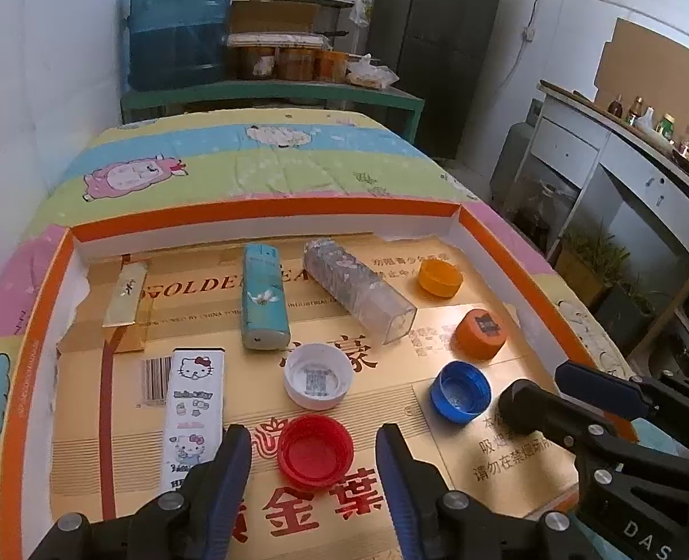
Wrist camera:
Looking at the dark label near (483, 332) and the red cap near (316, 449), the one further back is the dark label.
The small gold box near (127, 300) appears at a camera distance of 15cm.
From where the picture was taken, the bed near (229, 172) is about 34cm away.
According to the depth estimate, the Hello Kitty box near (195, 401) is 13cm from the camera.
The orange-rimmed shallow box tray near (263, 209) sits 23cm from the camera.
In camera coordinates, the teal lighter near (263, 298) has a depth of 18cm.
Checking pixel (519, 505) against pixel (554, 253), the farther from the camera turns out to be pixel (554, 253).
